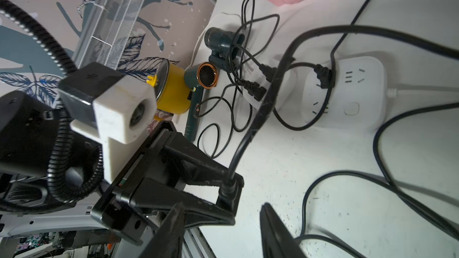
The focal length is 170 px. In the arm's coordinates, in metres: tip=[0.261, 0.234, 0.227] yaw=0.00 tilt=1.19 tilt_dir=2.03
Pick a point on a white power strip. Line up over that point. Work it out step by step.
White power strip: at (355, 111)
Going straight down, the gripper lands at: (348, 218)
Offset right in the image ≈ 0.052 m
Offset up in the image ≈ 0.110 m
Image right, in the arm's axes = (cos(yaw), sin(yaw)) = (cos(0.00), sin(0.00)) = (1.000, 0.000)
Image up, in the arm's axes = (-sin(yaw), cos(yaw)) = (0.000, 1.000)
Move = offset right × image right + offset up × image up = 0.052 × (1.000, 0.000) + 0.110 × (0.000, 1.000) = (0.052, 0.110) m
Goal = tip + move = (0.261, 0.234) + (0.052, 0.110) = (0.313, 0.344) m
Distance to move = √(0.052² + 0.110²) = 0.122 m
Lined up to begin with (within 0.02 m)? 0.122 ≥ 0.02, so no
